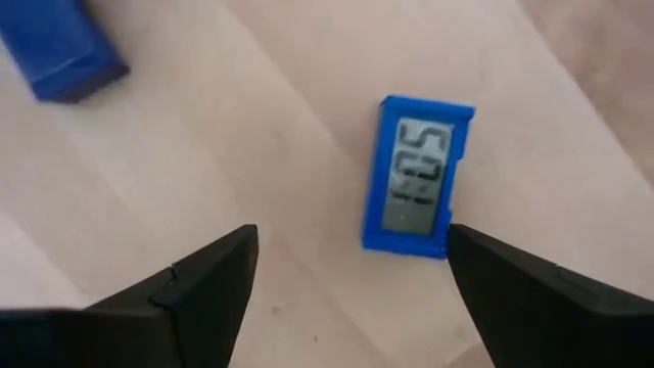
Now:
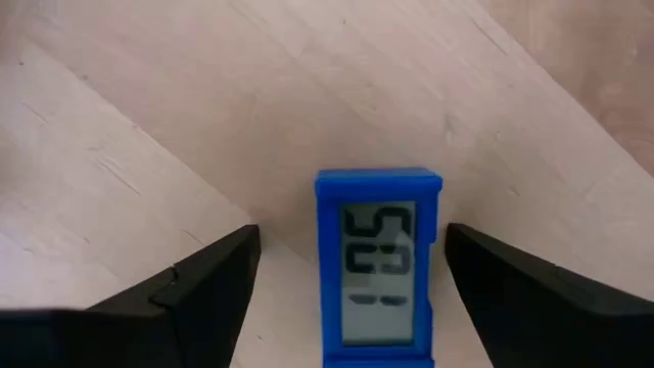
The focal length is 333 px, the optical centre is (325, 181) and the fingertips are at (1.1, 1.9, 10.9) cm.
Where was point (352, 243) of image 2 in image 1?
[401, 150]
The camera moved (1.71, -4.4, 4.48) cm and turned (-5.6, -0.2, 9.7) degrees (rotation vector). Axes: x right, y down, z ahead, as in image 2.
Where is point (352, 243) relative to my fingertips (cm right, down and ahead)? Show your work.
In image 1: (401, 150)
Lens distortion: small
With the camera's turn undone = (401, 150) rotated by (5.6, 0.2, -9.7) degrees = (394, 104)
Parallax in y = 104 − 243 = -139 px
Pixels from centre = 104 − 181 = -77 px
Depth = (focal length × move down − pixels from centre × move ahead) ÷ parallax = (333 × (-4.4) − (-77) × 4.48) ÷ (-139) = (-1465.2 − (-344.96)) ÷ (-139) = -1120.24 ÷ (-139) = 8.1 cm
Right of the camera = (x − centre x) × depth ÷ focal length = (352 − 325) × 8.1 ÷ 333 = 0.7 cm
Down from the camera = (y − centre y) × depth ÷ focal length = (243 − 181) × 8.1 ÷ 333 = 1.5 cm
Offset = (right, down, depth) − fingertips = (0.7, 1.5, 8.1) − (1.1, 1.9, 10.9) = (-0.4, -0.4, -2.8) cm
Between the fingers? maybe
